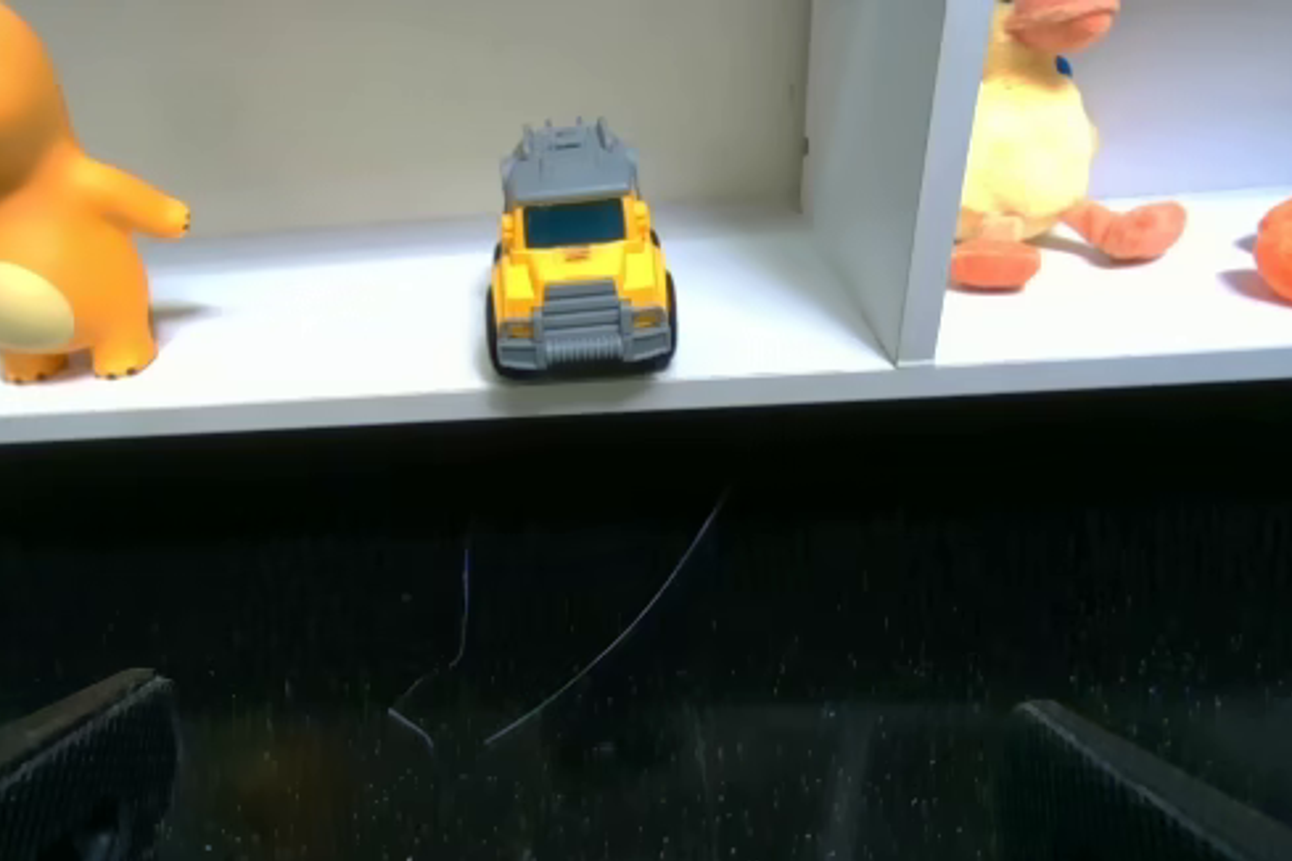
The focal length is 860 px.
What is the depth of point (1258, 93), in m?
0.376
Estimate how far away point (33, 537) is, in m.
0.418
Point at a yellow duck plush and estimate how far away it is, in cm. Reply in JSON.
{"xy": [1031, 130], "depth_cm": 31.9}
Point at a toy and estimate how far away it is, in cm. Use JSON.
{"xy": [579, 305], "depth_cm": 26.5}
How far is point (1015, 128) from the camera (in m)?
0.319
